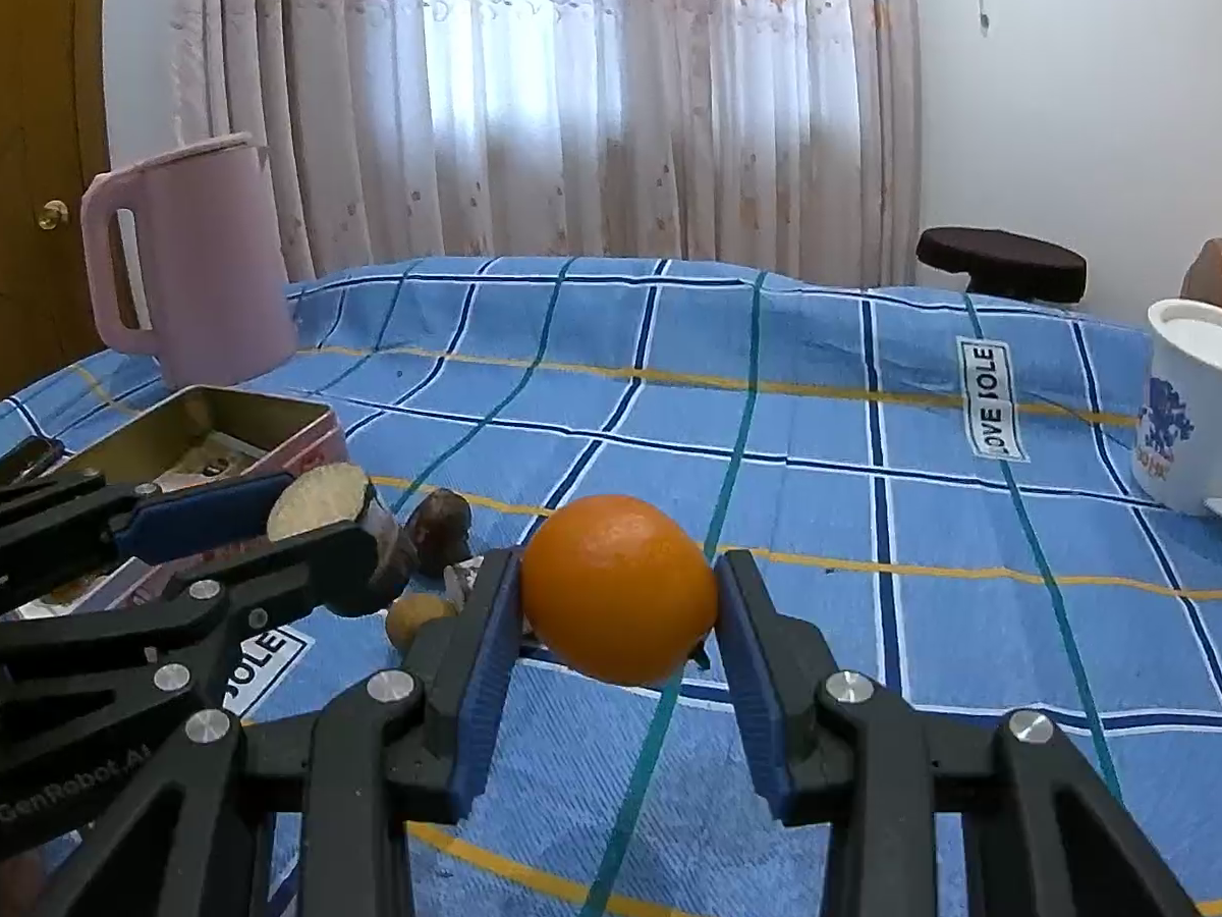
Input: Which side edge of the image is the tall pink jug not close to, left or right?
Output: right
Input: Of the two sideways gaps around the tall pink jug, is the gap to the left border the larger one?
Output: no
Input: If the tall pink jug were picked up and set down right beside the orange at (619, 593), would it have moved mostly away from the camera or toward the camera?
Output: toward the camera
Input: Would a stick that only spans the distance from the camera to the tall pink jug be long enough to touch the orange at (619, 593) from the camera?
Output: yes
